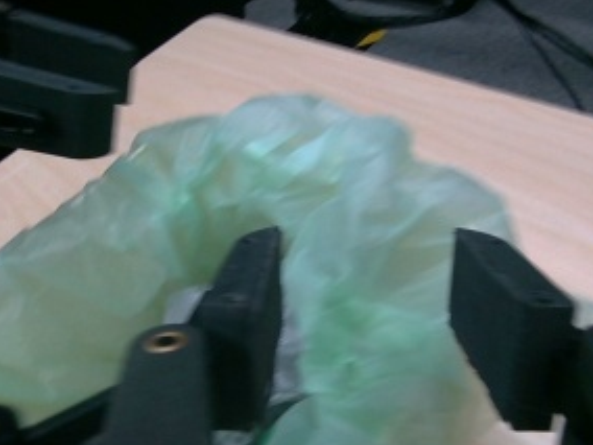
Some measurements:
The distance of pixel column 65, row 270 from the bag located at column 201, row 180 is about 6.6 cm.
From pixel column 3, row 205 to pixel column 431, row 38 it is 147.4 cm.
Measured from the camera, the closer of pixel column 65, row 270 and pixel column 543, row 214 is pixel column 65, row 270.
